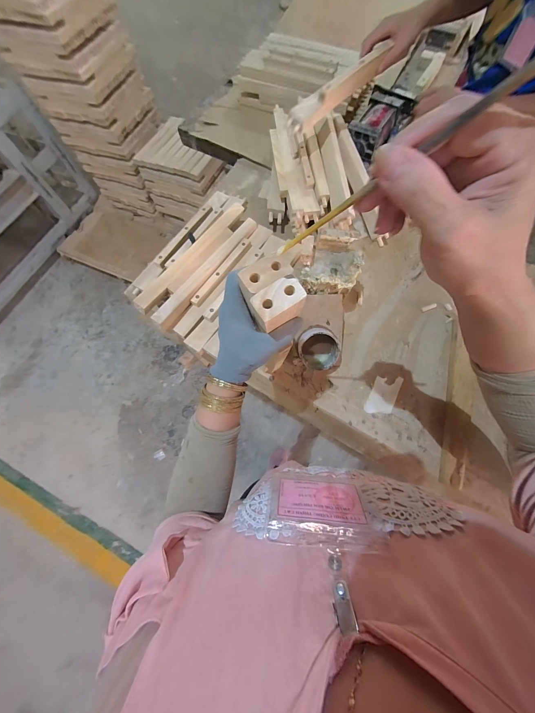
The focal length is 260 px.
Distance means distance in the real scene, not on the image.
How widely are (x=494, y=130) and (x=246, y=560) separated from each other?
306 mm

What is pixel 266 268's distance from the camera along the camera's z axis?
0.246 m

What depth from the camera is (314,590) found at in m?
0.183

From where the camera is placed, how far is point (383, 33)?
2.051 feet

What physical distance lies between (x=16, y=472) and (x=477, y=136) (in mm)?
1980

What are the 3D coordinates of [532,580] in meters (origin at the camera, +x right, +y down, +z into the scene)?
(0.175, 0.148, 0.171)

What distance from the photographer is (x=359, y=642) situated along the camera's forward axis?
15.0 centimetres

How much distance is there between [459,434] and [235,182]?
3.018ft

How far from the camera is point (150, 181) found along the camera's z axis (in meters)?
1.529

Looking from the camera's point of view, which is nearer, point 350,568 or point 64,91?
point 350,568

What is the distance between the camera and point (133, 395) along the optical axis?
1.465 meters

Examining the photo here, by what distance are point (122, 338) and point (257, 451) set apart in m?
1.060

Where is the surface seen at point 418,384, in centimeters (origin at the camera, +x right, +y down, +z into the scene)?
(34.8, 6.4, 59.4)

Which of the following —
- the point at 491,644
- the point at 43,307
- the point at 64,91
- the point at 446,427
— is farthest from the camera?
the point at 43,307

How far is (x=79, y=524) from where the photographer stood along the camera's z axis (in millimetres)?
1300

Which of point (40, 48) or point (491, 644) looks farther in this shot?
point (40, 48)

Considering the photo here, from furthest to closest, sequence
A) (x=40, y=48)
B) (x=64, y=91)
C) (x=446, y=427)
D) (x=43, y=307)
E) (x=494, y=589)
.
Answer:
(x=43, y=307) > (x=64, y=91) > (x=40, y=48) > (x=446, y=427) > (x=494, y=589)

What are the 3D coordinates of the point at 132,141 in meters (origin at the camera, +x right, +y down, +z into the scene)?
(-0.747, -1.198, 1.441)

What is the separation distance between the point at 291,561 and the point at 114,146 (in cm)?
197.7

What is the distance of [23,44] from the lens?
1168 mm

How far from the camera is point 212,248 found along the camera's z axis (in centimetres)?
65.3

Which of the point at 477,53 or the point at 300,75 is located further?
the point at 300,75

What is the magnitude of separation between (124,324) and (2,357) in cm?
74.7
